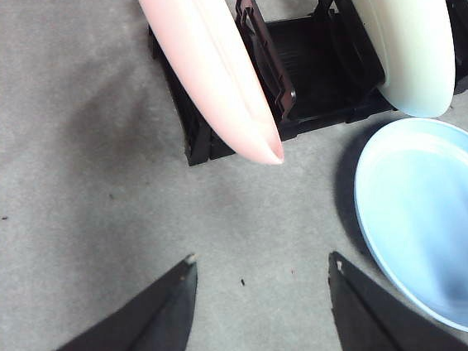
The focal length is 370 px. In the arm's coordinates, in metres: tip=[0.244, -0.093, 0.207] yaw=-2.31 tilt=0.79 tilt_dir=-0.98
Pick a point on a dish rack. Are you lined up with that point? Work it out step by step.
Dish rack: pixel (316, 62)
Spot straight below the gripper: (211, 307)
Gap right in the image ≈ 0.091 m
Gap up in the image ≈ 0.231 m
Image right, in the arm's axes = (cos(yaw), sin(yaw)) = (cos(-2.31), sin(-2.31)) = (-0.674, -0.739)
Image up, in the arm's axes = (-sin(yaw), cos(yaw)) = (0.739, -0.674)
Move = gap right × image right + gap up × image up = 0.091 × (-0.674, -0.739) + 0.231 × (0.739, -0.674) = (0.109, -0.223) m
Goal = tip + move = (0.244, -0.093) + (0.109, -0.223) = (0.353, -0.316) m
Distance to move = √(0.109² + (-0.223)²) = 0.248 m
Lined up (within 0.02 m)? 0.248 ≥ 0.02, so no
